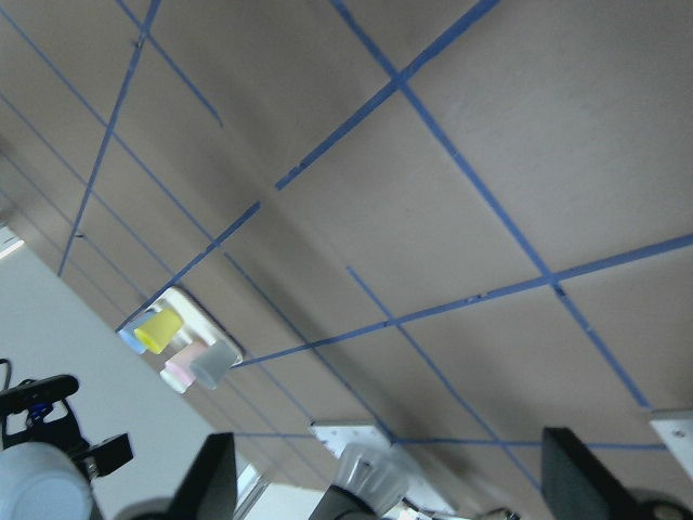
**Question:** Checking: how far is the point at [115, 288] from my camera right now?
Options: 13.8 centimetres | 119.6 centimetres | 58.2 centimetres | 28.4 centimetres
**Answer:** 119.6 centimetres

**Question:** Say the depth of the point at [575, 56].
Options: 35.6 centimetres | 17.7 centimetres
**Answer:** 35.6 centimetres

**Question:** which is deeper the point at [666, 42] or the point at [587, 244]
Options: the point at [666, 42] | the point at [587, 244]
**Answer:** the point at [587, 244]

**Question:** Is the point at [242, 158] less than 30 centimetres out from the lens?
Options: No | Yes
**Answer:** No

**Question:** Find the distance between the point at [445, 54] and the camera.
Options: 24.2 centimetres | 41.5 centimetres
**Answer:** 41.5 centimetres

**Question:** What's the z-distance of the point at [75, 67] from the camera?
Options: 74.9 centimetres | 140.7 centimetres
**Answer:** 74.9 centimetres

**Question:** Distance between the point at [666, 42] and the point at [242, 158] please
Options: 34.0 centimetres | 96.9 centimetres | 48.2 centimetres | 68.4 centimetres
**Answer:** 48.2 centimetres

